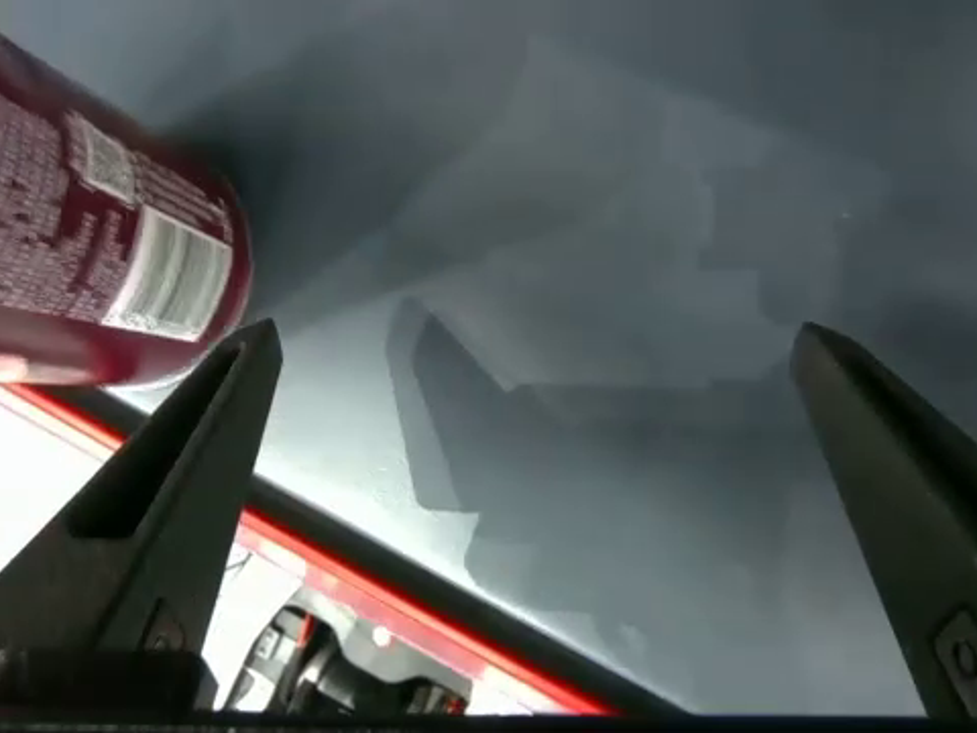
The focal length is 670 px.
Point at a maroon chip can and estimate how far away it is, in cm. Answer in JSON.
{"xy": [43, 243], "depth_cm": 10.8}
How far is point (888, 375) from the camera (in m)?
0.10
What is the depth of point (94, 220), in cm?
11.6
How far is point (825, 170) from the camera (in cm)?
15.9
